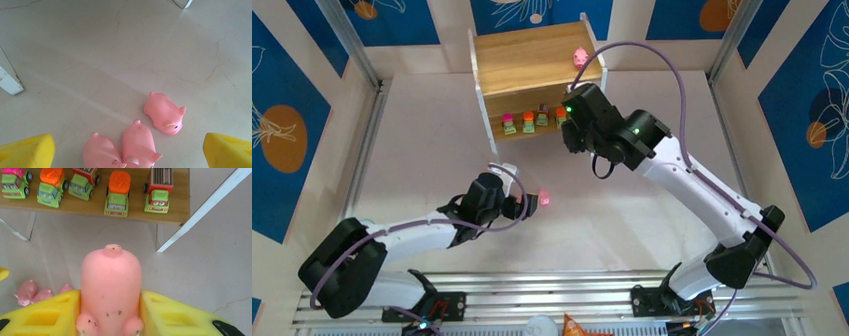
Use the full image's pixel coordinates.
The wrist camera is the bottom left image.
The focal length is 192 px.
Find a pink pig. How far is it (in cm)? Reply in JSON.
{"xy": [112, 279], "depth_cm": 7.9}
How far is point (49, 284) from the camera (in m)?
0.380
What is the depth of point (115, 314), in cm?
7.8
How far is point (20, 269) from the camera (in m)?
0.390
